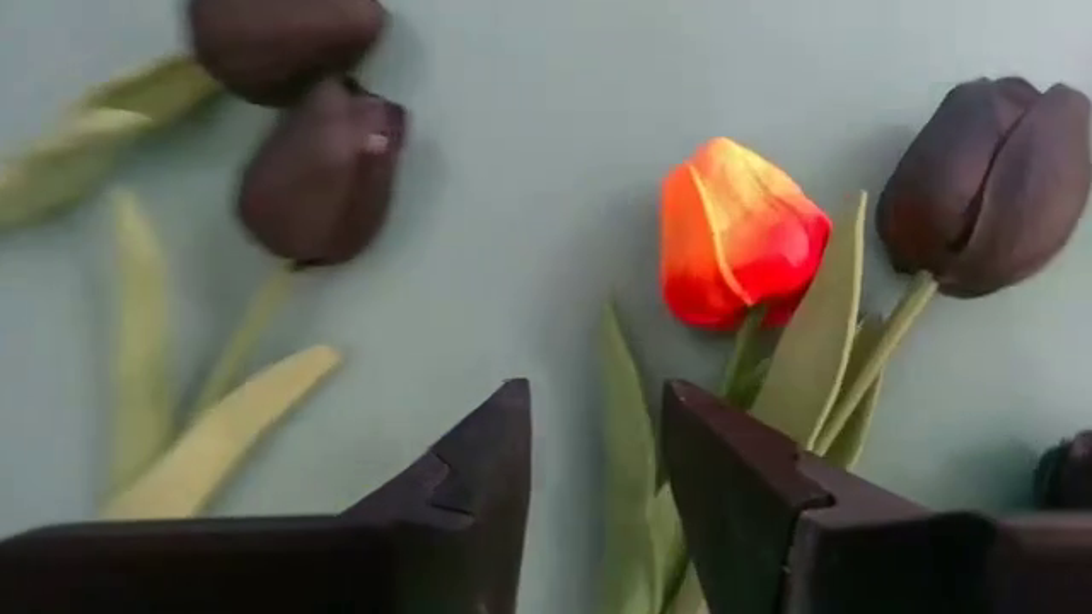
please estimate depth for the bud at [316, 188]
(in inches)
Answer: about 5 in
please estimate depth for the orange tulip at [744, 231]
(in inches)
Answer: about 4 in
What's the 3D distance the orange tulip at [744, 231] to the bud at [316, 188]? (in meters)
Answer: about 0.09 m
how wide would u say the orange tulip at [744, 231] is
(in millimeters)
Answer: about 35 mm
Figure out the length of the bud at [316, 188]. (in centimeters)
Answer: about 4 cm
